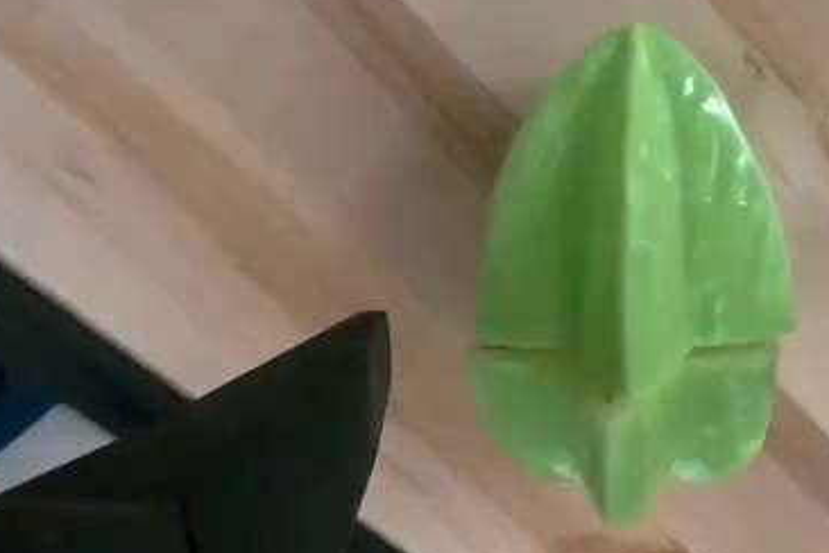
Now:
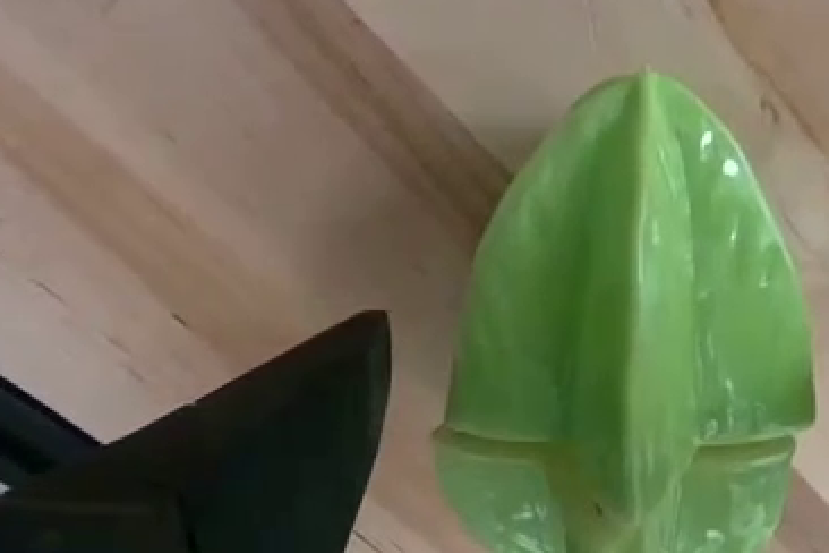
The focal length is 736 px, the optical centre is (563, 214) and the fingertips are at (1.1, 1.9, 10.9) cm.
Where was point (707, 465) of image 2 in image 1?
[698, 363]
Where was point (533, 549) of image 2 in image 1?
[553, 444]
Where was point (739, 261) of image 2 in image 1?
[721, 184]
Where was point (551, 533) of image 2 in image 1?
[562, 425]
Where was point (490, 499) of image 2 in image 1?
[516, 401]
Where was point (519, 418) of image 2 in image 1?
[536, 328]
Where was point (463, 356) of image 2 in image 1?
[486, 280]
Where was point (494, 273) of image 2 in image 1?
[510, 205]
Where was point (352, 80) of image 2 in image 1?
[386, 47]
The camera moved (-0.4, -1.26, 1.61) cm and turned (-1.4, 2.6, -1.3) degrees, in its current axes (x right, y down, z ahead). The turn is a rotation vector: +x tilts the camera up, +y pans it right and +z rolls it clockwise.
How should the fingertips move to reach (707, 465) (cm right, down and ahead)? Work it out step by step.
In image 1: (698, 363)
Lens distortion: small
Corrected for the turn = (698, 363) rotated by (1.4, -2.6, 1.3) degrees = (660, 346)
Parallax in y = 346 − 465 = -119 px
Pixels from centre = 346 − 214 = 132 px
Depth = (focal length × move down − pixels from centre × move ahead) ÷ parallax = (736 × (-1.26) − 132 × 1.61) ÷ (-119) = (-927.36 − 212.52) ÷ (-119) = -1139.88 ÷ (-119) = 9.6 cm
Right of the camera = (x − centre x) × depth ÷ focal length = (707 − 563) × 9.6 ÷ 736 = 1.9 cm
Down from the camera = (y − centre y) × depth ÷ focal length = (465 − 214) × 9.6 ÷ 736 = 3.3 cm
Offset = (right, down, depth) − fingertips = (1.9, 3.3, 9.6) − (1.1, 1.9, 10.9) = (0.8, 1.4, -1.3) cm
Between the fingers? yes
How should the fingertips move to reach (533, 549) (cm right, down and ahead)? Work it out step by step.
In image 1: (553, 444)
Lens distortion: small
Corrected for the turn = (553, 444) rotated by (1.4, -2.6, 1.3) degrees = (515, 424)
Parallax in y = 424 − 549 = -125 px
Pixels from centre = 424 − 214 = 210 px
Depth = (focal length × move down − pixels from centre × move ahead) ÷ parallax = (736 × (-1.26) − 210 × 1.61) ÷ (-125) = (-927.36 − 338.1) ÷ (-125) = -1265.46 ÷ (-125) = 10.1 cm
Right of the camera = (x − centre x) × depth ÷ focal length = (533 − 563) × 10.1 ÷ 736 = -0.4 cm
Down from the camera = (y − centre y) × depth ÷ focal length = (549 − 214) × 10.1 ÷ 736 = 4.6 cm
Offset = (right, down, depth) − fingertips = (-0.4, 4.6, 10.1) − (1.1, 1.9, 10.9) = (-1.5, 2.7, -0.8) cm
Between the fingers? no
